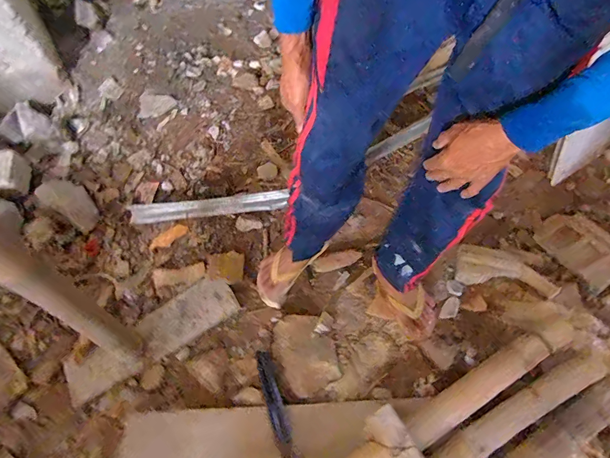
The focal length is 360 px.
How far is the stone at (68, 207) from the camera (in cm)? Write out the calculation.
Edges: (40, 185), (98, 221)
Physical size ≈ 23.6 cm
Size in the image = √((98 - 40)² + (221 - 185)²) = 68 px
Distance from the camera = focal length × physical size / size in the image = 360 × 23.6 / 68 = 124.9 cm
